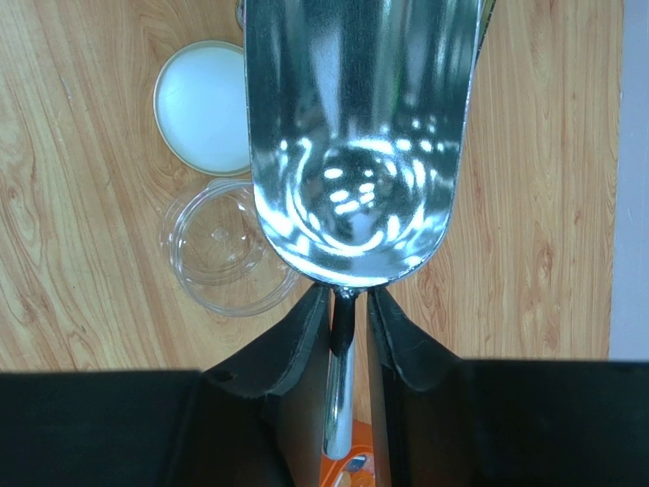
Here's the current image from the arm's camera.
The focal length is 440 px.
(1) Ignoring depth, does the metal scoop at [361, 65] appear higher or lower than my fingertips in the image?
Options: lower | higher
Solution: higher
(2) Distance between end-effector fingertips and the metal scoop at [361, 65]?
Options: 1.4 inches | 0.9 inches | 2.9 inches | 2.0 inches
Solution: 2.9 inches
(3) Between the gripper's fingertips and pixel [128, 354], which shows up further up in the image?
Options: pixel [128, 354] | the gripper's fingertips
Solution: the gripper's fingertips
